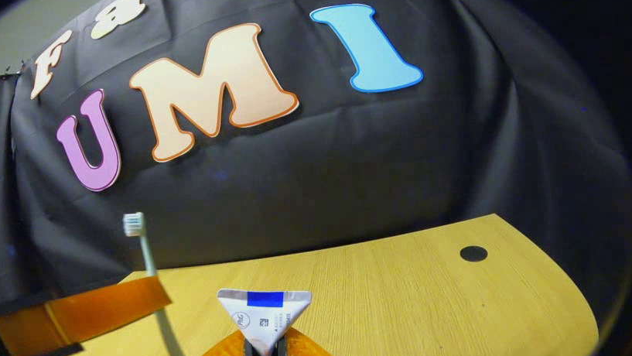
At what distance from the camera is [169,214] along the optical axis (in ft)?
1.74

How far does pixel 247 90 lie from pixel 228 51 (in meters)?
0.12

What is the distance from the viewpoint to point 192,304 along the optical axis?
37.5 cm

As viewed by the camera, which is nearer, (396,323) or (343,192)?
(396,323)

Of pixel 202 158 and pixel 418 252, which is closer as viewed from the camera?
pixel 418 252

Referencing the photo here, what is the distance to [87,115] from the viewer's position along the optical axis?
460 millimetres

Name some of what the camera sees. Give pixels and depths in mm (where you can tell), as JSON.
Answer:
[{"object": "toothbrush", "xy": [147, 261]}, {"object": "light wooden desktop", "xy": [428, 311], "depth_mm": 253}, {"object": "toothpaste tube", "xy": [264, 317], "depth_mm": 100}]

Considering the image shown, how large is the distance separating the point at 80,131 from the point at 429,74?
91.9 cm

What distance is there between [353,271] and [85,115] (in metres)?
0.82

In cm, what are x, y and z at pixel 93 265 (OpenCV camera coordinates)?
(-76.4, 30.9, 54.4)

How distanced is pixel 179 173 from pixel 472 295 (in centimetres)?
62.0

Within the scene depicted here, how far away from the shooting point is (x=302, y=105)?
0.48 m

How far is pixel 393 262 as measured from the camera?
1.301ft

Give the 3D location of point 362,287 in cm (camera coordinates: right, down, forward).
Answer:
(7.9, 18.6, 34.6)

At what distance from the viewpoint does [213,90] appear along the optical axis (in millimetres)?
470

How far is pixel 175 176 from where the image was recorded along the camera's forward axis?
1.674 ft

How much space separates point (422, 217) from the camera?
524 mm

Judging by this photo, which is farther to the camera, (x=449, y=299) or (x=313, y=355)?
(x=449, y=299)
